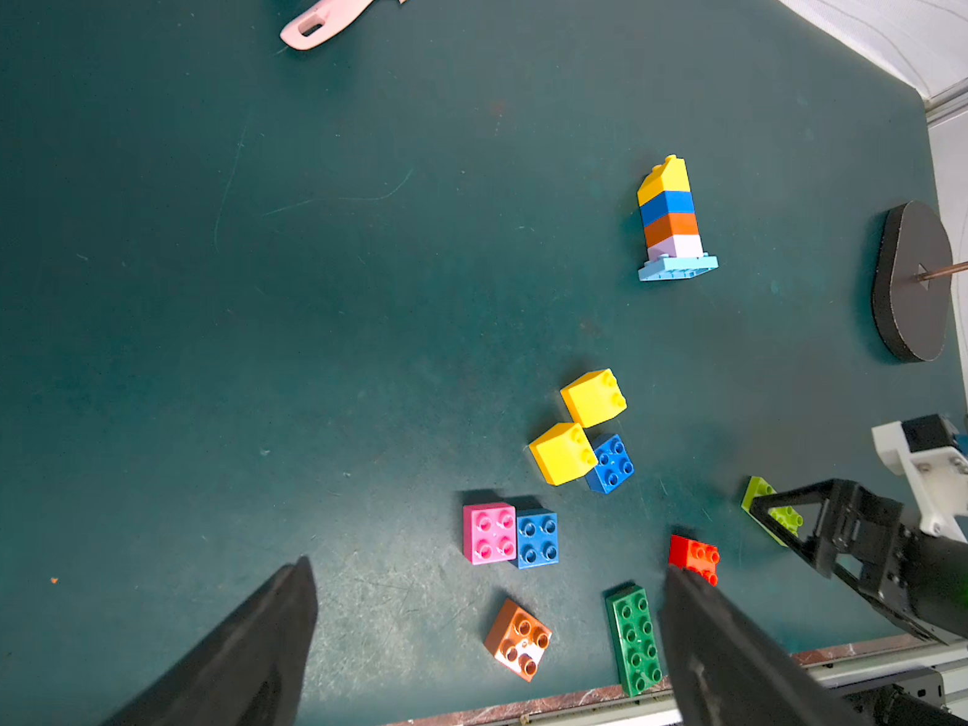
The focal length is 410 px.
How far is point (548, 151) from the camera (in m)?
0.35
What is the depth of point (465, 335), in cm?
30.0
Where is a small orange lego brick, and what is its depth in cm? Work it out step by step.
Position in the image: (518, 638)
Edge pixels: (494, 623), (541, 656)
Size in pixels = √((541 - 494)² + (656 - 623)²) = 57 px
True size ≈ 3.7 cm
Distance = focal length · true size / size in pixels = 410 · 3.7 / 57 = 26.6 cm
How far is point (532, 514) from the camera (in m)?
0.29
